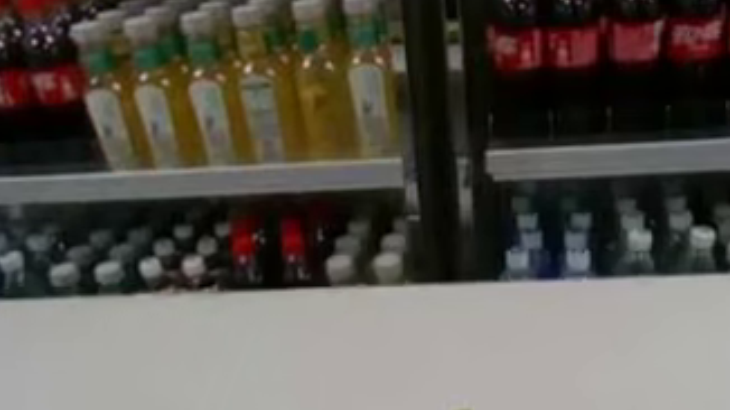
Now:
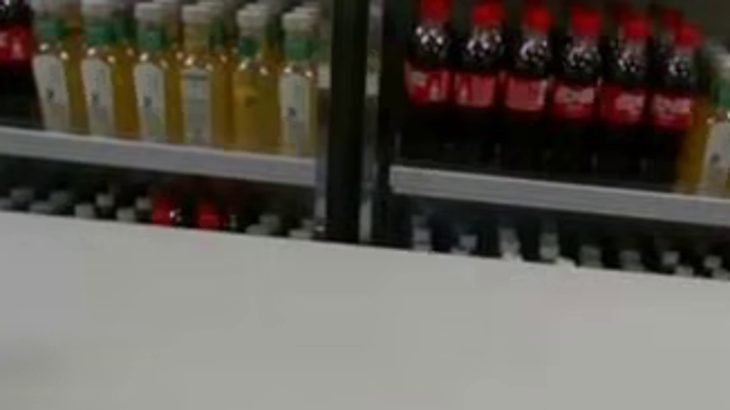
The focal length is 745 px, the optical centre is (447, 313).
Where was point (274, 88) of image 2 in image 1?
[343, 83]
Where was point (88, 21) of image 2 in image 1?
[135, 44]
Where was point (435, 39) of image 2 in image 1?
out of view
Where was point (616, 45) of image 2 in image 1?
out of view
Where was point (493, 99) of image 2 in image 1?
[597, 54]
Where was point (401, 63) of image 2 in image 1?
[484, 30]
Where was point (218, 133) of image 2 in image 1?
[290, 143]
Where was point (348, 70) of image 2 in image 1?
[423, 47]
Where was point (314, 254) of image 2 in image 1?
[425, 301]
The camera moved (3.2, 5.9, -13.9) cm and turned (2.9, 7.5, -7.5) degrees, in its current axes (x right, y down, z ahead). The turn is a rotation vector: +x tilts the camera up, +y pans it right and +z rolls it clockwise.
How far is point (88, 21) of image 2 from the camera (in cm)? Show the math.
Match in image 1: (135, 44)
Lens distortion: small
With the camera's turn undone = (135, 44) rotated by (-2.9, -7.5, 7.5) degrees = (59, 24)
Parallax in x = 59 - 88 = -29 px
Pixels from centre = 59 - 447 = -388 px
Depth = (focal length * move right - pixels from centre * move ahead) / parallax = (745 * 3.2 - (-388) * (-13.9)) / (-29) = (2384 - 5393.2) / (-29) = -3009.2 / (-29) = 103.8 cm
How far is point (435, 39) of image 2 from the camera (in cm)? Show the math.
Match in image 1: out of view, so can't triangulate
Depth ≈ 103.7 cm
